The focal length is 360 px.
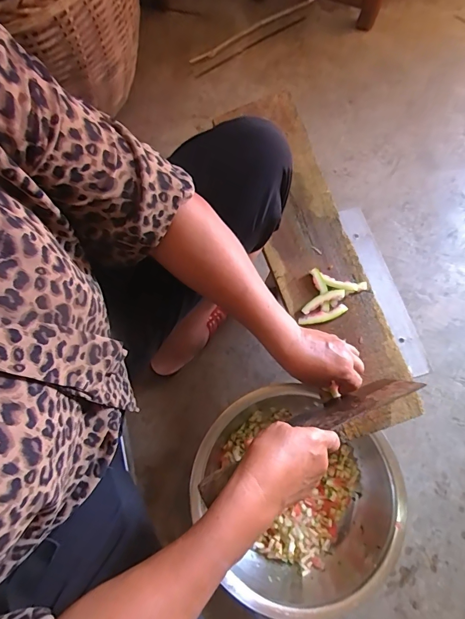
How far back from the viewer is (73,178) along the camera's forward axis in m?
0.274

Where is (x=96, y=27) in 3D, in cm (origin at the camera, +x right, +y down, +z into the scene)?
(-23.5, -48.8, 62.9)

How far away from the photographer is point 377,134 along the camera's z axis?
925 millimetres

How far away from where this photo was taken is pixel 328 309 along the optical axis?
0.565 m

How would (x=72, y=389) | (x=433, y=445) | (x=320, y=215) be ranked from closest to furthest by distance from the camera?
(x=72, y=389)
(x=320, y=215)
(x=433, y=445)

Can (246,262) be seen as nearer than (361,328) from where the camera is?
Yes

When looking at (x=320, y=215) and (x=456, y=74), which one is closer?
(x=320, y=215)

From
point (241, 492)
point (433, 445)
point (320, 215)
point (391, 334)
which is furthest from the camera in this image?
point (433, 445)

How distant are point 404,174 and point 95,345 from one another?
0.901m

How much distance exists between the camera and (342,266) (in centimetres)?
59.7

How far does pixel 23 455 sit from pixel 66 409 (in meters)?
0.061

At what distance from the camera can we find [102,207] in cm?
30.4

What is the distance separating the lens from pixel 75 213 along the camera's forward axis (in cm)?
30.3

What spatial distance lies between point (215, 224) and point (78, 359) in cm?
19.5

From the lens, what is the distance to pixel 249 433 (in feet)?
2.269

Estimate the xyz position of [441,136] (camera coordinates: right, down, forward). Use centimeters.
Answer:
(53.9, -44.7, 93.8)

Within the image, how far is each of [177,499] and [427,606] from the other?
47.5 cm

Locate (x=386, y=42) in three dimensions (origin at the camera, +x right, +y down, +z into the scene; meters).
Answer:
(0.447, -0.775, 1.054)

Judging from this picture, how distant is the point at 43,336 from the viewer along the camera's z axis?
243 millimetres

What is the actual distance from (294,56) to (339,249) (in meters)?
0.728

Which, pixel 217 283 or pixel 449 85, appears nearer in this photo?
pixel 217 283

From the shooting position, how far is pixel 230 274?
0.390m

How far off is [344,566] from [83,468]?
538mm
